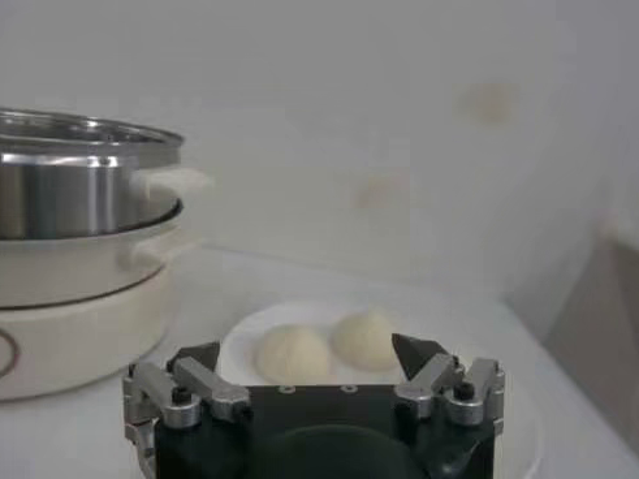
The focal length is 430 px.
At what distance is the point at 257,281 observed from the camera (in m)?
0.702

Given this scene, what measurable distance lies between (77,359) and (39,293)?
2.78 inches

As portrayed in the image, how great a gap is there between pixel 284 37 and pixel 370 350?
1.703ft

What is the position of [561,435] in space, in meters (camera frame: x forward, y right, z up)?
(0.476, 0.261, -0.212)

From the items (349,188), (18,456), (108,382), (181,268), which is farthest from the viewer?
(349,188)

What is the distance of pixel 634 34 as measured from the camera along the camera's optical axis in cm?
67.9

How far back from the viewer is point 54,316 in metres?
0.328

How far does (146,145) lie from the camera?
0.355 meters

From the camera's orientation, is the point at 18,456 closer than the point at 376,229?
Yes

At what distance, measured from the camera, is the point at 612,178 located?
2.372ft

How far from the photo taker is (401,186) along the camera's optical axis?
2.430 ft

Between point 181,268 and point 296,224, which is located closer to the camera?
point 181,268

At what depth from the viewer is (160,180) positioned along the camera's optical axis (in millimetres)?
359

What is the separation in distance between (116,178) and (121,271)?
0.081 meters

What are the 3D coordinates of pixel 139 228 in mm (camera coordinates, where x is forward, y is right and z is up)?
(358, -155, 9)

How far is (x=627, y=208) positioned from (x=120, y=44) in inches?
35.10

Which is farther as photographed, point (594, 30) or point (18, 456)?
point (594, 30)

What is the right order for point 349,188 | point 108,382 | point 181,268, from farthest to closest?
point 349,188, point 181,268, point 108,382

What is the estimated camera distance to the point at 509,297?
0.773m

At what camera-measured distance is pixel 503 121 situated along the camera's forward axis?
0.711 metres

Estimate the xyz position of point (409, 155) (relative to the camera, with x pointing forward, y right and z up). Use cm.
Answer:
(72.9, 14.8, 13.9)

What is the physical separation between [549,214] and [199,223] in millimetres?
602

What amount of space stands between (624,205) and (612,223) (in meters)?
0.033
